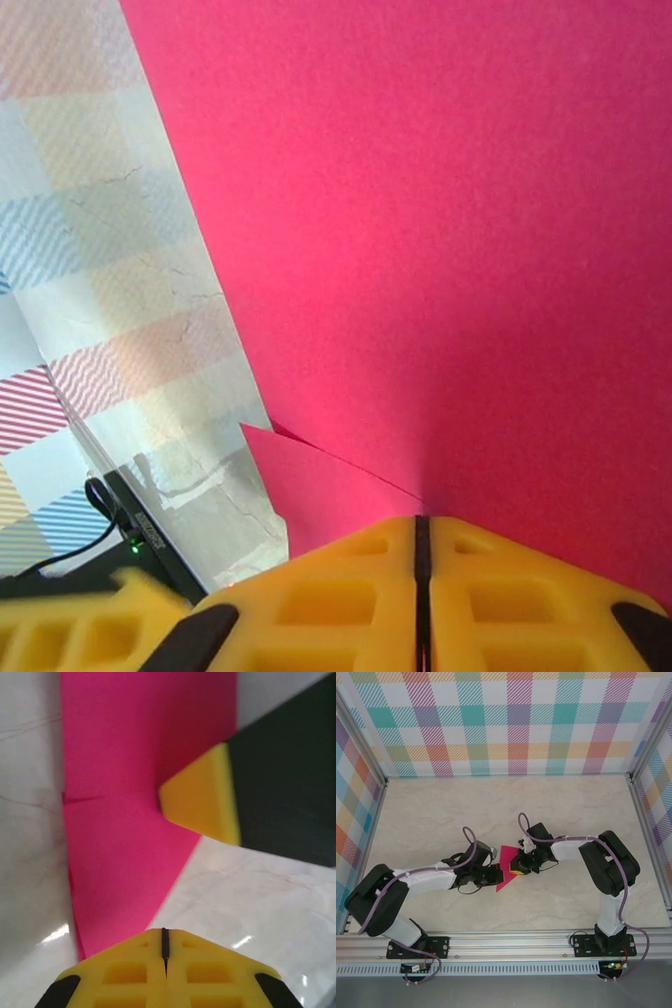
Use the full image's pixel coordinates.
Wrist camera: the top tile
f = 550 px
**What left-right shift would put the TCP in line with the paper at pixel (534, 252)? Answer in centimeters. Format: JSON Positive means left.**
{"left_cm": -1}

